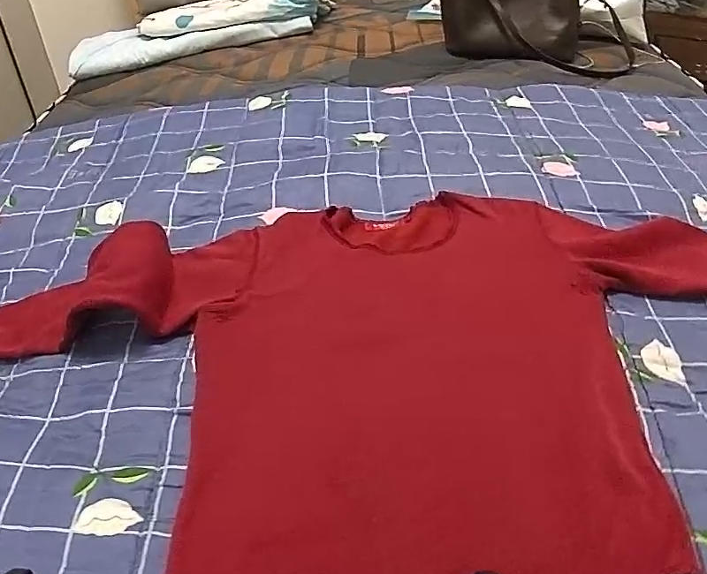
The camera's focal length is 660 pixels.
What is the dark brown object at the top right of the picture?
A handbag
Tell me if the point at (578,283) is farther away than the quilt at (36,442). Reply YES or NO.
YES
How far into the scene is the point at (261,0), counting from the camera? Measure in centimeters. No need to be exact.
157 cm
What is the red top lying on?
A blue checked floral quilt
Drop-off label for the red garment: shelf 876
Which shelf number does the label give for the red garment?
The label says the red garment should go on shelf 876.
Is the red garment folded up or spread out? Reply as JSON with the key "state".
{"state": "spread out"}
